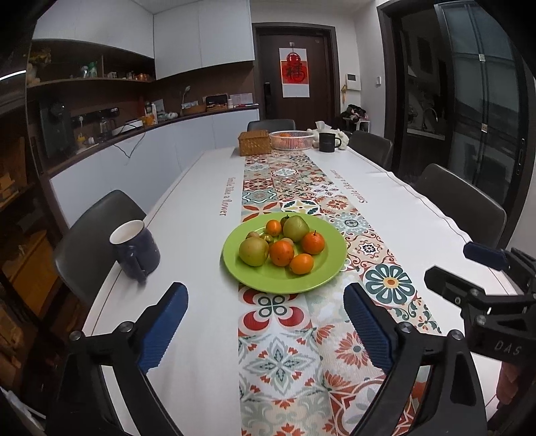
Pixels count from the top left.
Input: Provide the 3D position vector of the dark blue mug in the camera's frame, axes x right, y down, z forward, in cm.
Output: (-22.7, 3.9, 30.9)
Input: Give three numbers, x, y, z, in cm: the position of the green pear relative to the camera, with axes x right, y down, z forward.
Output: (5.4, 0.1, 36.6)
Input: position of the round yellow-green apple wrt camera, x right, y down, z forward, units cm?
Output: (-1.8, 3.7, 32.1)
